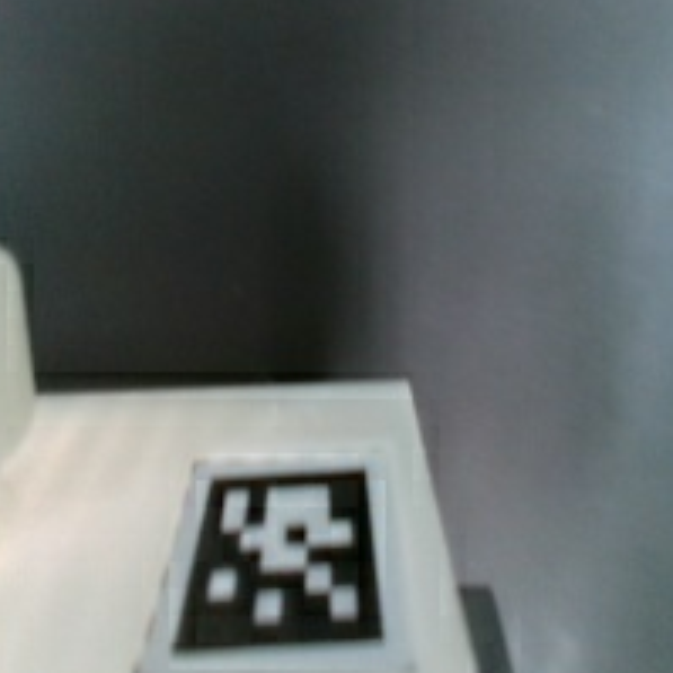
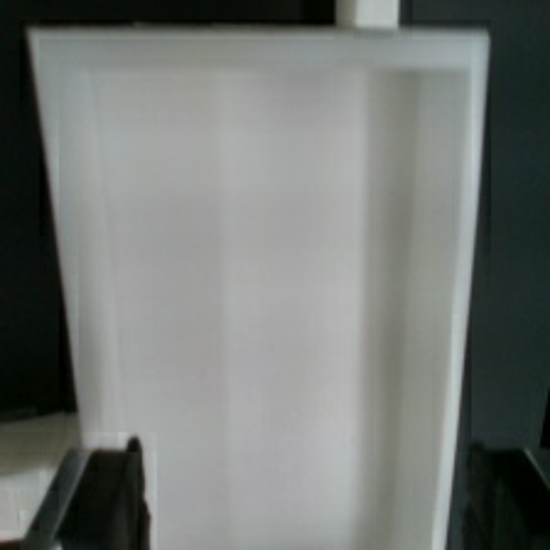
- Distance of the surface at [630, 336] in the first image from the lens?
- Around 101 mm.
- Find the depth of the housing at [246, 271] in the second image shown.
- Roughly 218 mm.
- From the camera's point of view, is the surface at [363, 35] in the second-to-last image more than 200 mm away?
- nope
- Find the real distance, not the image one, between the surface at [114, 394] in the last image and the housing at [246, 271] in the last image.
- It's about 83 mm.
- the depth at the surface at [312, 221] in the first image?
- Maybe 96 mm.
